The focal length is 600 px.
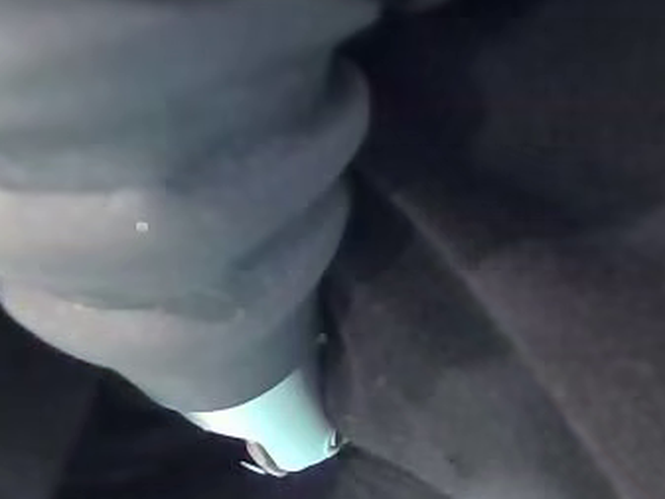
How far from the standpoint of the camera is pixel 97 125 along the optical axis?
1.78 inches

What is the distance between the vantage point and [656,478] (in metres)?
0.063

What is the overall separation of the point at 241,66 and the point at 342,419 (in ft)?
0.215

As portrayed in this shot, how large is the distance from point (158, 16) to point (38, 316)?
36 millimetres

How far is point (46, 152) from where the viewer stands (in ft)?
0.157

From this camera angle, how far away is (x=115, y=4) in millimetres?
36

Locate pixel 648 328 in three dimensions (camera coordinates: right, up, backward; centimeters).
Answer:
(3.5, -0.9, -6.3)

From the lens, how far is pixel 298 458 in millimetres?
93

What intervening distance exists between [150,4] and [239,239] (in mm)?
24

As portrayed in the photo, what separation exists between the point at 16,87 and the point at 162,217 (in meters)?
0.015

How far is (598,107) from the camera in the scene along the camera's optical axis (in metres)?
0.065

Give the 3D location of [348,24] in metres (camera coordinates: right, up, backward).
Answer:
(0.001, 0.016, -0.043)

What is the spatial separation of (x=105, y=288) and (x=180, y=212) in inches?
0.46

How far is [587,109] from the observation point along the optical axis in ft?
0.215

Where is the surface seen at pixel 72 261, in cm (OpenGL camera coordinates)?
(-2.2, -0.1, -5.4)

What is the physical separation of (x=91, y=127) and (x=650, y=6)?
0.058 meters

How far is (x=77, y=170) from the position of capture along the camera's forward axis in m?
0.050

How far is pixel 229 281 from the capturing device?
6.2cm
